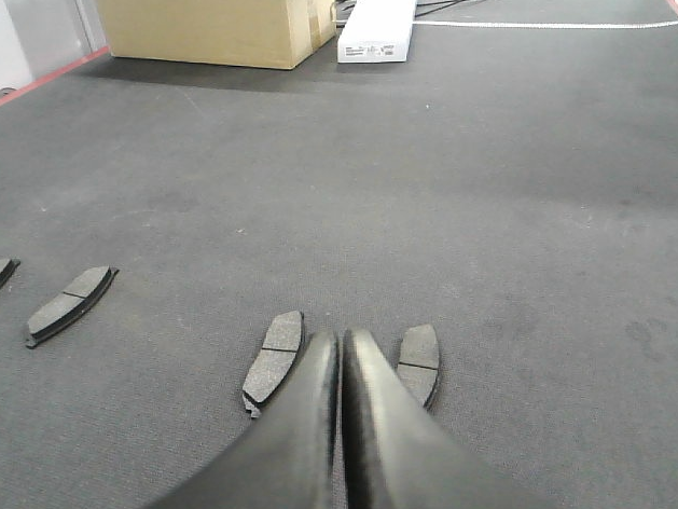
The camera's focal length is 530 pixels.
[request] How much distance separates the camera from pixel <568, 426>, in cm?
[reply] about 39.9 centimeters
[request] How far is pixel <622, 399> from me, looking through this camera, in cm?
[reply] about 41.4 centimeters
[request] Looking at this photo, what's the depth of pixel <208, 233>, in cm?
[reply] about 62.6 centimeters
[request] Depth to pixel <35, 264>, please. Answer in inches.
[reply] about 23.7 inches
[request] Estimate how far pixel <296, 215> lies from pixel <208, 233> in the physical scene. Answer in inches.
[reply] about 4.2 inches
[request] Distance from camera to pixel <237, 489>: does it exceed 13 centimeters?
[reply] no
